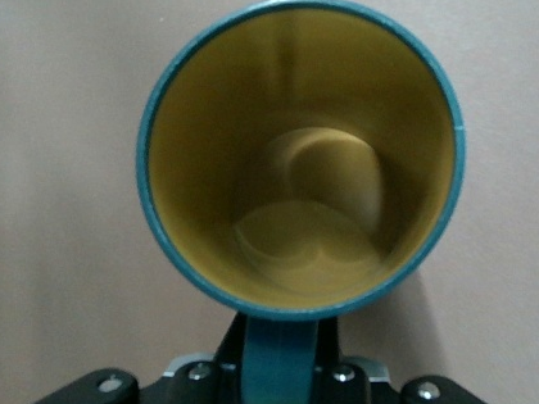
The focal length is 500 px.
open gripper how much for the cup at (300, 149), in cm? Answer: 6.7 centimetres.
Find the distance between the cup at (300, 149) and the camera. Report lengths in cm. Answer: 20.6 centimetres.
